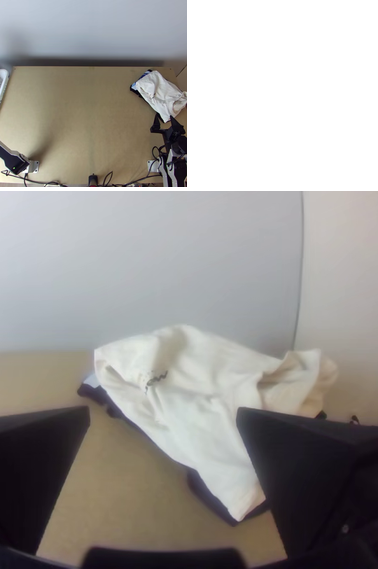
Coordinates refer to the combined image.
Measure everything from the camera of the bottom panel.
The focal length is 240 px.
<question>Measure the straight-line distance from the white garment at (199, 394) to pixel (135, 392). Report lengths in mm. Tell me briefly.</question>
<answer>The white garment at (199, 394) and pixel (135, 392) are 88 mm apart.</answer>
<question>farther from camera: pixel (113, 212) or the white garment at (199, 394)? Answer in a sentence.</question>
<answer>Of pixel (113, 212) and the white garment at (199, 394), the one with the larger depth is pixel (113, 212).</answer>
<question>If I'm looking through this camera, how far away is pixel (34, 452)? Report lengths in mm. Tell me briefly.</question>
<answer>The depth of pixel (34, 452) is 59 mm.</answer>
<question>Need to know how much deeper pixel (78, 306) is than pixel (295, 463). Report lengths in mm. Answer in a sentence.</question>
<answer>Pixel (78, 306) is farther from the camera than pixel (295, 463) by 576 mm.</answer>
<question>For the log: distance between pixel (54, 294) and pixel (34, 452)? Report lengths in mm. Answer in a sentence.</question>
<answer>Pixel (34, 452) lies at a distance from pixel (54, 294) of about 714 mm.</answer>
<question>Work out how far pixel (52, 213) is from the camera's viewpoint. Report lengths in mm. Tell me briefly.</question>
<answer>Pixel (52, 213) appears at a camera distance of 490 mm.</answer>
